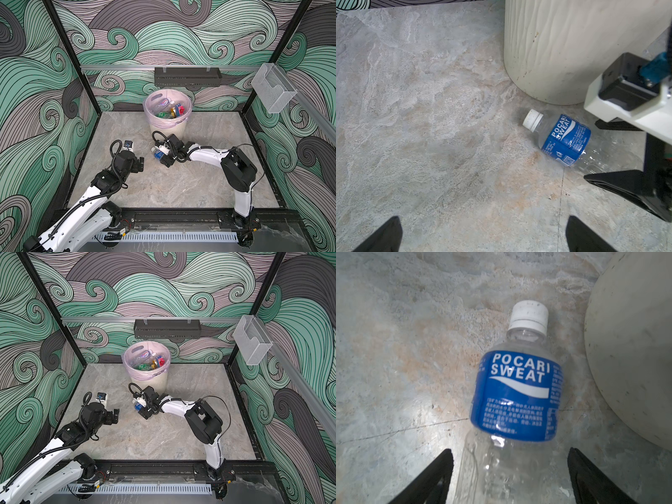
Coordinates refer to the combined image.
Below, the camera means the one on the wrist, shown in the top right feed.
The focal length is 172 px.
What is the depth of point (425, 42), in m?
0.41
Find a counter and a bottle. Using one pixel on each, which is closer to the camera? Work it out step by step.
Counter: at (401, 126), depth ~ 31.6 cm
Bottle: at (562, 138), depth ~ 23.7 cm
Compare the depths: 23.7 < 31.6
Answer: bottle
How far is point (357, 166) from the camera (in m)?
0.28
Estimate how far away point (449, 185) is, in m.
0.27
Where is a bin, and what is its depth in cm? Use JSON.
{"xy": [573, 32], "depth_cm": 20.0}
